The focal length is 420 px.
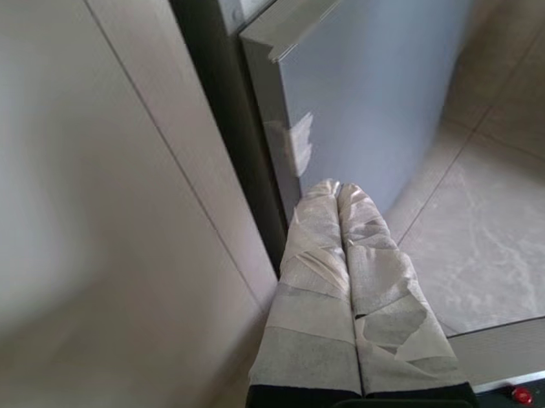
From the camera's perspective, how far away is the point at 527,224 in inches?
41.81

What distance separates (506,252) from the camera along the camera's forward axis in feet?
3.394

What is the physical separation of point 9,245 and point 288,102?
0.881 feet

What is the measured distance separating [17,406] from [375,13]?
55.9 centimetres

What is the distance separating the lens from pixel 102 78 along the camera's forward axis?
33.0 centimetres

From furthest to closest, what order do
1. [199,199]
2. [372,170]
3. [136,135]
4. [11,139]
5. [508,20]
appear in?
1. [508,20]
2. [372,170]
3. [199,199]
4. [136,135]
5. [11,139]

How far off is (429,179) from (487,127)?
26.4 centimetres

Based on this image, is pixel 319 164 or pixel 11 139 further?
pixel 319 164

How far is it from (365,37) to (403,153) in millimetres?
482

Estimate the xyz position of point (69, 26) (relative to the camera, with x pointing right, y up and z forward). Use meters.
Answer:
(-0.134, 0.117, 0.291)

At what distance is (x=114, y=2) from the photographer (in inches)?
12.25

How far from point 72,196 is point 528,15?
5.454 ft

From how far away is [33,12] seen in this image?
27.0cm

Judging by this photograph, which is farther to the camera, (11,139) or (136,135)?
(136,135)

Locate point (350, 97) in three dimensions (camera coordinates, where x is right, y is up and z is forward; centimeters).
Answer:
(10.1, 13.8, 54.8)

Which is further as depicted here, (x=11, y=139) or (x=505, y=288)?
(x=505, y=288)

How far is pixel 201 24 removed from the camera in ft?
1.280

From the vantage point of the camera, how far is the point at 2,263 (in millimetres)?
326

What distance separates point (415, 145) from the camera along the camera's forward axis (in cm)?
100.3

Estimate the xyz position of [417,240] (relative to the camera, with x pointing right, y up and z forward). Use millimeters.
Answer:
(381, -96, 1087)

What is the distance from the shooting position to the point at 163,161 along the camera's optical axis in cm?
42.9

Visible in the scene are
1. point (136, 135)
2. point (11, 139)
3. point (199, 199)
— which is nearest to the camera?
point (11, 139)

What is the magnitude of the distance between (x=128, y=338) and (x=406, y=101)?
60.5 cm
